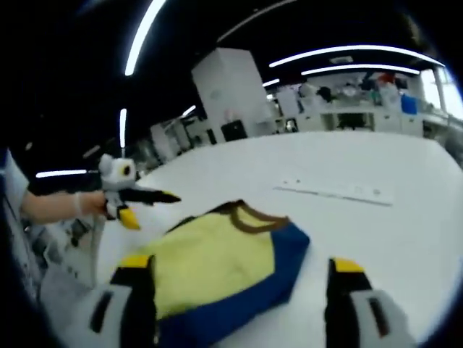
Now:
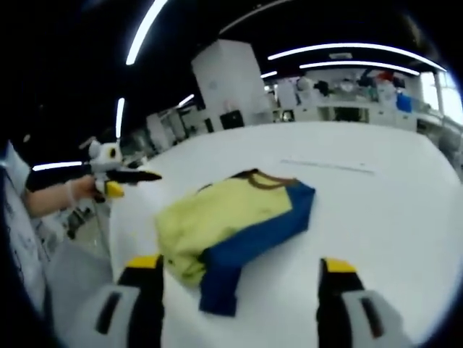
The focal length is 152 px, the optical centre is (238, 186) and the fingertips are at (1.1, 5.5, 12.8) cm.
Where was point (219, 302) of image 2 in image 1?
out of view
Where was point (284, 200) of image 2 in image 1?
[269, 254]
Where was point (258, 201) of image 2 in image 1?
[240, 252]
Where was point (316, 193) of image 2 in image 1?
[312, 241]
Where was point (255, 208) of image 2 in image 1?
[235, 262]
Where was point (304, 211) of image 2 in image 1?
[293, 272]
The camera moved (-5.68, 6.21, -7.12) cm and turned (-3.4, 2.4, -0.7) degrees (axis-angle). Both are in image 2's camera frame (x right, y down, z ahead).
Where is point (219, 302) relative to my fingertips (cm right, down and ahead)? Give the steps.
Same point in image 1: out of view, so can't triangulate
Depth by eye ≈ 14.5 cm
Right of the camera ≈ -2.3 cm
Down from the camera ≈ 14.2 cm
Offset = (right, down, depth) − fingertips = (-2.3, 14.2, 14.5) − (1.1, 5.5, 12.8) = (-3.4, 8.7, 1.7) cm
Would the fingertips close on that exact spot? no
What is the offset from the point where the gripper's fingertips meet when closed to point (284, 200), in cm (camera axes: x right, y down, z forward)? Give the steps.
Same point in image 1: (269, 254)
Lens distortion: too large to triangulate
Depth by eye ≈ 29.3 cm
Right of the camera ≈ 9.3 cm
Down from the camera ≈ 2.8 cm
Offset = (right, down, depth) − fingertips = (9.3, 2.8, 29.3) − (1.1, 5.5, 12.8) = (8.2, -2.7, 16.5) cm
Would the fingertips close on that exact spot? no
